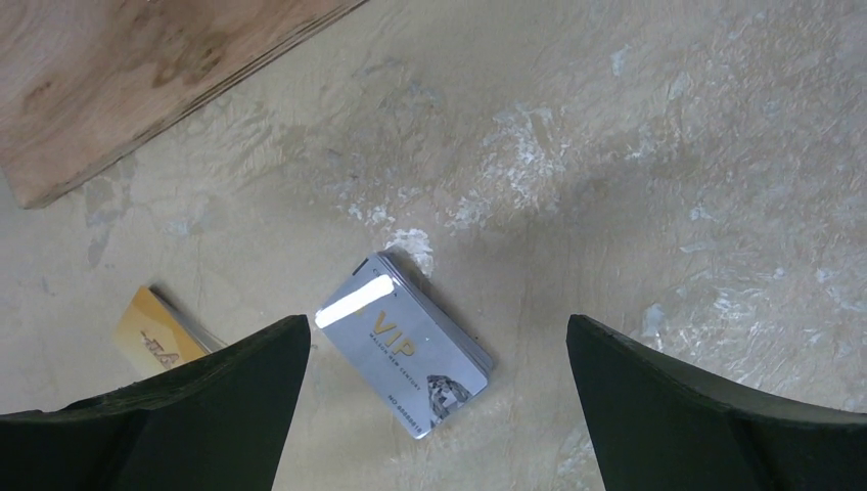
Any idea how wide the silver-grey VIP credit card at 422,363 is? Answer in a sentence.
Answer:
A gripper closing on the silver-grey VIP credit card at 422,363 needs an opening of about 5.6 cm.
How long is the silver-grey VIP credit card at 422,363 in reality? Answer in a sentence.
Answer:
Physically, the silver-grey VIP credit card at 422,363 is about 8.7 cm in length.
